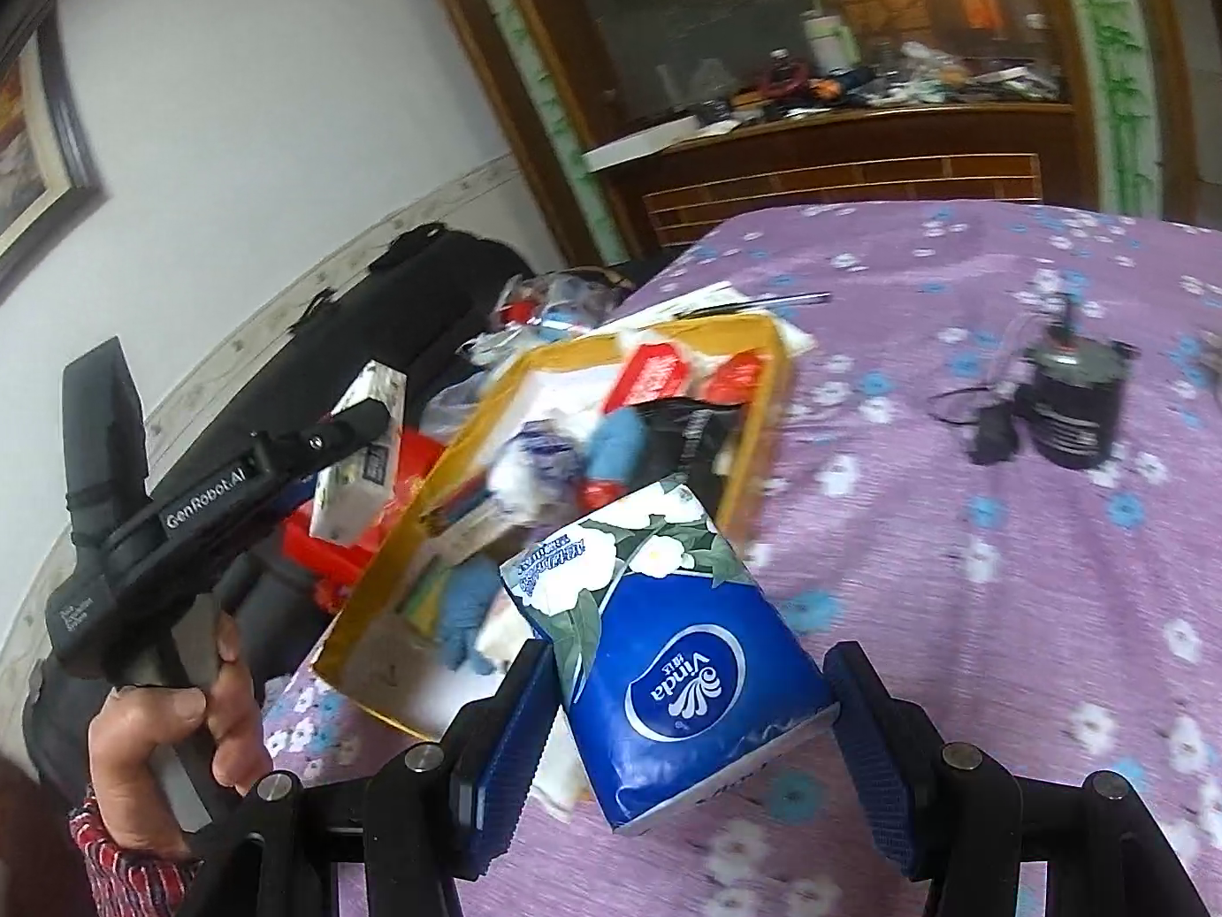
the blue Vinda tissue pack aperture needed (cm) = 4.7
